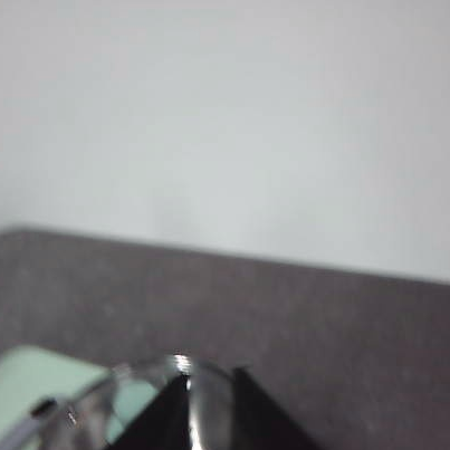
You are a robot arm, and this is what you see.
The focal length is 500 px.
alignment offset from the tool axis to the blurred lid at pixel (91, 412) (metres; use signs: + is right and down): (-0.09, 0.18)
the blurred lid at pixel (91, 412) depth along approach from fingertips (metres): 0.22
